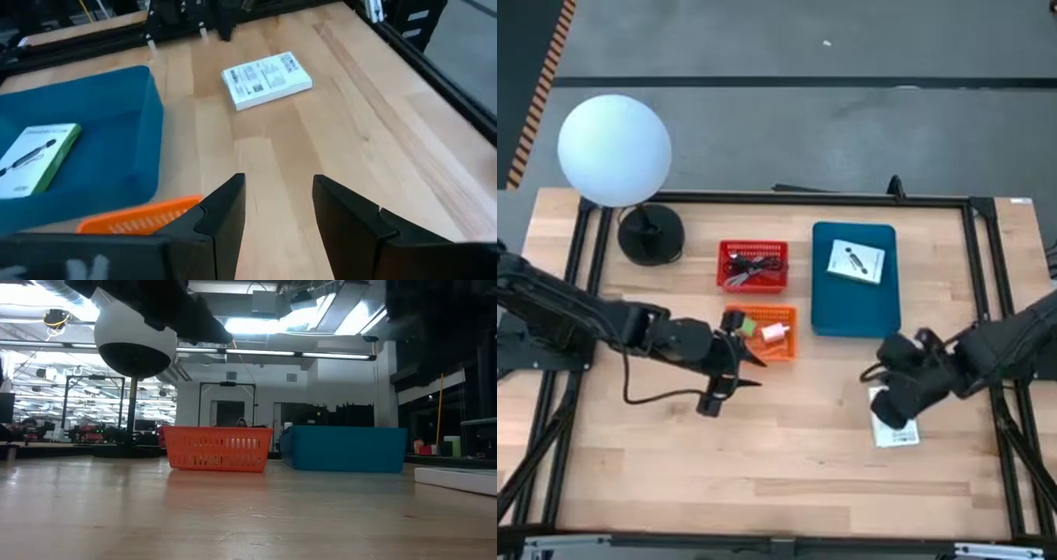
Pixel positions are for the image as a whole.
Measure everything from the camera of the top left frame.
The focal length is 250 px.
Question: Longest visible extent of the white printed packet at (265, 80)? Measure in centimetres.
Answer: Probably 11.6 centimetres.

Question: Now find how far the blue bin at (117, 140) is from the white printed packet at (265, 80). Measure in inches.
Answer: About 9.0 inches.

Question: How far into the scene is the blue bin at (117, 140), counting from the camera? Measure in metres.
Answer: 0.356 metres.

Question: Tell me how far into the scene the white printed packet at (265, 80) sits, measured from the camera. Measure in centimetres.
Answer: That's 37.1 centimetres.

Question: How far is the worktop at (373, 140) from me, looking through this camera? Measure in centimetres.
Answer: Close to 30.0 centimetres.

